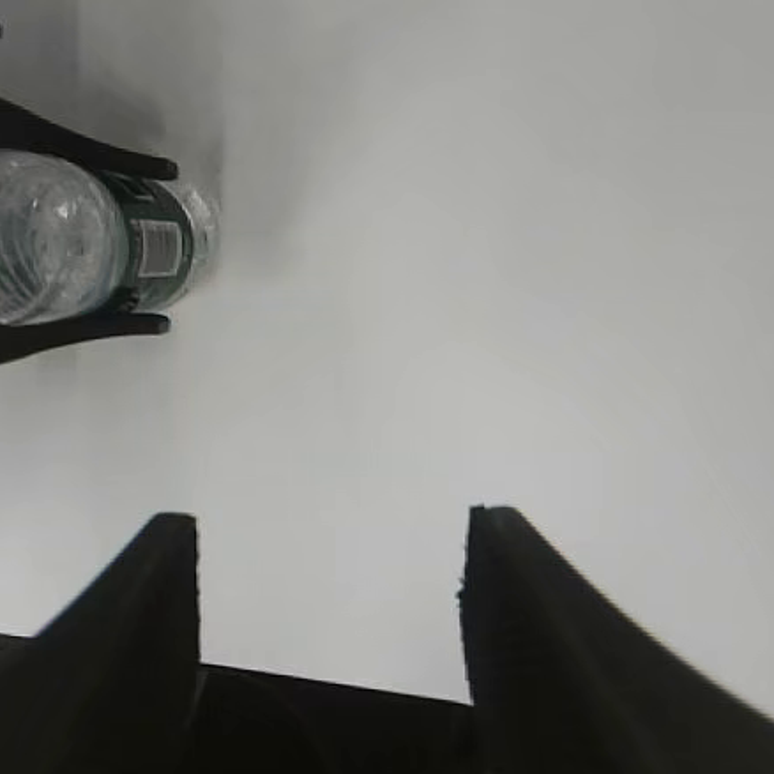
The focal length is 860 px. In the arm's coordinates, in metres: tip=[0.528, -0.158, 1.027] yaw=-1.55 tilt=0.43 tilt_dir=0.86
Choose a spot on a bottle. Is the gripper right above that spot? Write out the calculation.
Bottle: pixel (55, 232)
Where the gripper would land: (515, 370)
Error right in the image: about -0.140 m
Error up in the image: about 0.053 m
Image right, in the arm's axes = (cos(yaw), sin(yaw)) = (cos(-1.55), sin(-1.55)) = (0.021, -1.000)
Image up, in the arm's axes = (-sin(yaw), cos(yaw)) = (1.000, 0.021)
Move = error right * image right + error up * image up = -0.140 * (0.021, -1.000) + 0.053 * (1.000, 0.021) = (0.050, 0.141) m
Goal = tip + move = (0.528, -0.158) + (0.050, 0.141) = (0.578, -0.017) m
Distance to move = sqrt(0.050^2 + 0.141^2) = 0.150 m
Lined up (within 0.02 m)? 0.150 >= 0.02, so no
